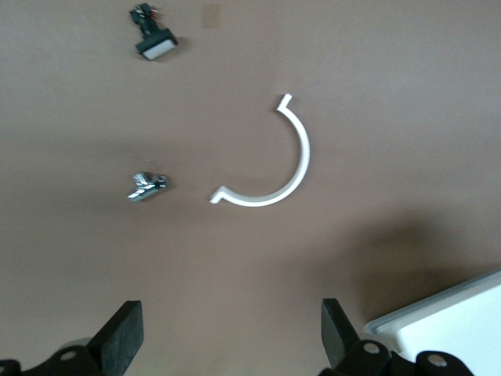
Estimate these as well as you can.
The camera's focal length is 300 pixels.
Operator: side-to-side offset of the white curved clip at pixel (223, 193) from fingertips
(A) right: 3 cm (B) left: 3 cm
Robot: (B)
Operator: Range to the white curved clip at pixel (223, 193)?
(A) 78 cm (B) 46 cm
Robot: (B)
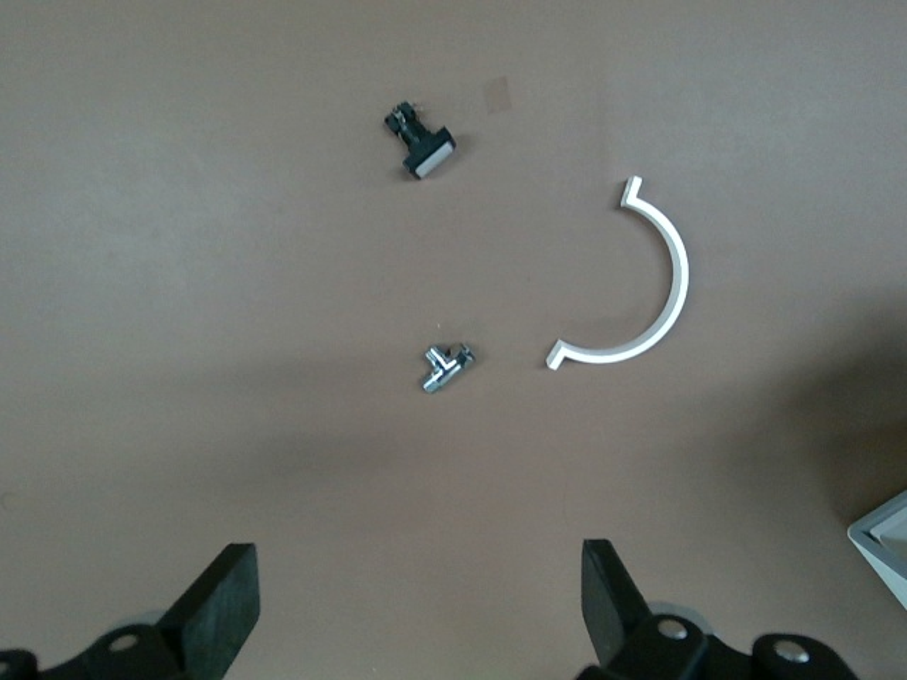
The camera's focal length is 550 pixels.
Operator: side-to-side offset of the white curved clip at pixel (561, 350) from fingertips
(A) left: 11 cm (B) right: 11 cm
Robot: (B)
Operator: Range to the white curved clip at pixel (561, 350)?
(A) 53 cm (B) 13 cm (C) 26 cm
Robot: (A)
